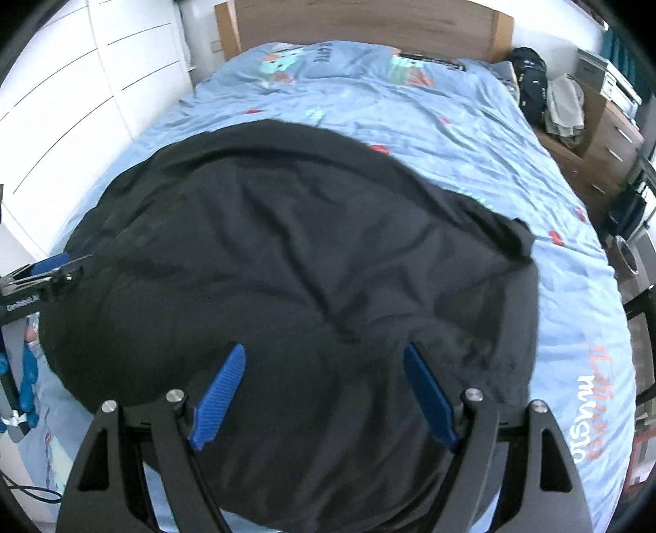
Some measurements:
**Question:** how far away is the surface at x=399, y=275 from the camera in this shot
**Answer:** 15.3 centimeters

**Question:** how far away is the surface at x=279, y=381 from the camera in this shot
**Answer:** 11.9 centimeters

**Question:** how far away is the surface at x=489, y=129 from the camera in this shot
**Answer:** 49.9 centimeters

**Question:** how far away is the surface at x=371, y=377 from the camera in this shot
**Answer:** 11.9 centimeters

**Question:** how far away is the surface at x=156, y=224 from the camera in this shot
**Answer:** 16.0 centimeters

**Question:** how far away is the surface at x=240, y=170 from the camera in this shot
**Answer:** 17.9 centimeters

